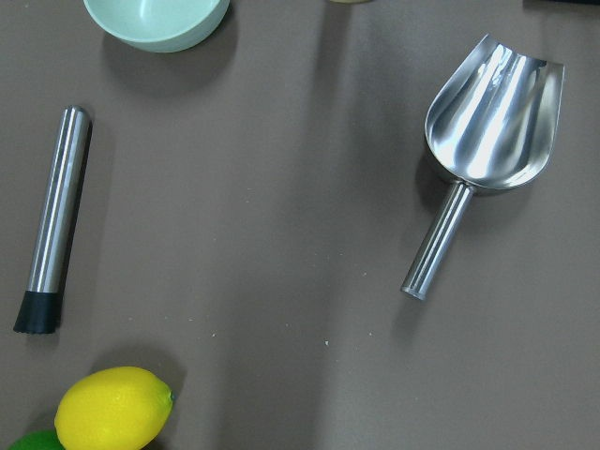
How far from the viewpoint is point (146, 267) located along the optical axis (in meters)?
0.39

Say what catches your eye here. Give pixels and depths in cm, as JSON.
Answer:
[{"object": "scoop", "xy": [487, 131], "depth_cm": 34.3}]

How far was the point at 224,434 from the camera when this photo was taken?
362 millimetres

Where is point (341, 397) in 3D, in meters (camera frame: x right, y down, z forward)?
(0.033, 0.143, 0.356)

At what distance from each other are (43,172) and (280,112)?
234 mm

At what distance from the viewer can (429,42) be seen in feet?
1.28

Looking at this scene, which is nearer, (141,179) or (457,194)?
(457,194)

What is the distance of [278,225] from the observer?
1.252 ft

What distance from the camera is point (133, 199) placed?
400 mm

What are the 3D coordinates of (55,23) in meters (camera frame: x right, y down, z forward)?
(-0.248, -0.202, 0.436)

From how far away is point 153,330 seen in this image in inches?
14.98

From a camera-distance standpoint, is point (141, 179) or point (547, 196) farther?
point (141, 179)

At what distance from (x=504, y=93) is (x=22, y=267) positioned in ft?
1.49

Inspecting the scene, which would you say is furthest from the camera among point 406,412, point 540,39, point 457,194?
point 540,39

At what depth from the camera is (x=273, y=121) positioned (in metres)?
0.40

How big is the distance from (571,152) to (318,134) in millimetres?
215

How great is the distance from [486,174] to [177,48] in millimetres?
284

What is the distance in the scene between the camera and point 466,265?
0.36m
